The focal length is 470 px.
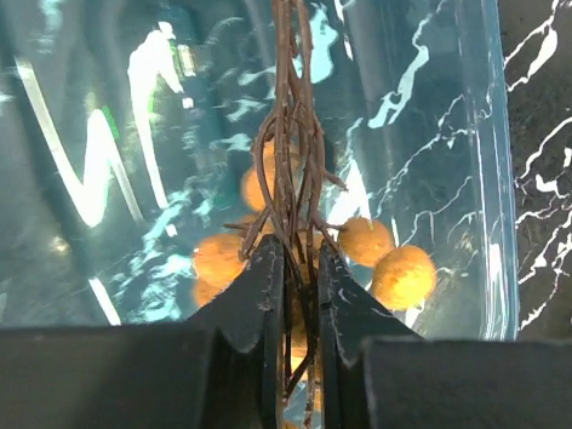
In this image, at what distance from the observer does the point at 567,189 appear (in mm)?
277

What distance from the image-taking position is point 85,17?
0.235 meters

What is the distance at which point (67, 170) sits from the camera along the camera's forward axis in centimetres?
25.8

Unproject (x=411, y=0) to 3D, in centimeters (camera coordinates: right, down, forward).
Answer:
(6.6, -11.3, 24.0)

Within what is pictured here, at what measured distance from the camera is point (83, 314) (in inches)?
11.22

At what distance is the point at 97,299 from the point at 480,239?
23.1cm

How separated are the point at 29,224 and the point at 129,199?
0.056 m

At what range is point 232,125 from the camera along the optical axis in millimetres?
255

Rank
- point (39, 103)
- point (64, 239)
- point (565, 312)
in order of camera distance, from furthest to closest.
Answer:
point (565, 312)
point (64, 239)
point (39, 103)

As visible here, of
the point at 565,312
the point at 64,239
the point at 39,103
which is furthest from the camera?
the point at 565,312

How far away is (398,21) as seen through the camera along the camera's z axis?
0.796 feet

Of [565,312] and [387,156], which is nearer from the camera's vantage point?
[387,156]

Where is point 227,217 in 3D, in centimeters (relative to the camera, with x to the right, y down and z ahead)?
(-3.3, 0.1, 27.1)

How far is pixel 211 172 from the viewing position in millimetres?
262

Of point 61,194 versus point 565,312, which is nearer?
point 61,194

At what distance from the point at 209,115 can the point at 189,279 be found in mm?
96

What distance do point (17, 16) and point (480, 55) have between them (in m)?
0.240

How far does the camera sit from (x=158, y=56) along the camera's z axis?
24.2 cm

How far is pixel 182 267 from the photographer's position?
0.914 feet

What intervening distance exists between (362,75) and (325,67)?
0.021 m

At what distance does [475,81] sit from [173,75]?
164mm

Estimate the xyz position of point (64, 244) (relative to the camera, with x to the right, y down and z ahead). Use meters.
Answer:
(-0.123, 0.016, 0.271)

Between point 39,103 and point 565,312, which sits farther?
point 565,312
